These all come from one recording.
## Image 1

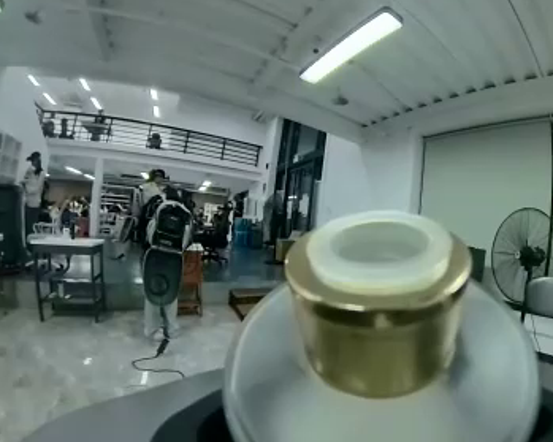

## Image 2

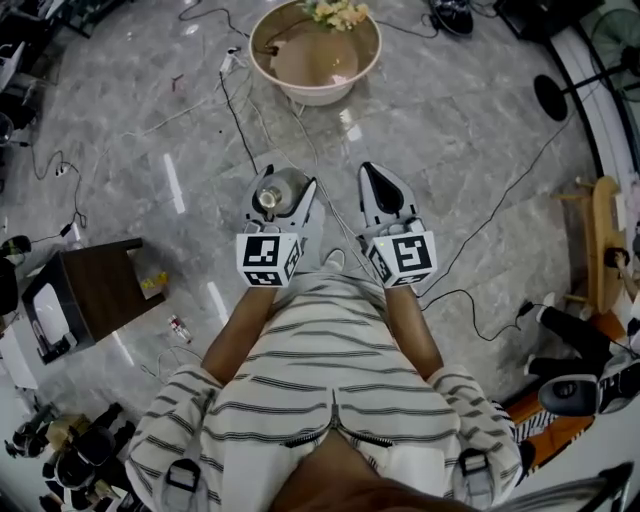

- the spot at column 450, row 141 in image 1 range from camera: 2.5 m
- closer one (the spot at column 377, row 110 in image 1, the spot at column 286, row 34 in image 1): The spot at column 286, row 34 in image 1
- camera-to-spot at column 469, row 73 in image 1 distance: 1.7 m
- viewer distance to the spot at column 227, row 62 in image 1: 2.7 m
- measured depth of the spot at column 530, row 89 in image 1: 1.3 m
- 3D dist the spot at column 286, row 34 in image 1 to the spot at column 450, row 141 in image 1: 2.3 m
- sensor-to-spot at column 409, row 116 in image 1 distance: 2.8 m
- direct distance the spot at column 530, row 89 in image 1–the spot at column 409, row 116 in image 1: 1.6 m
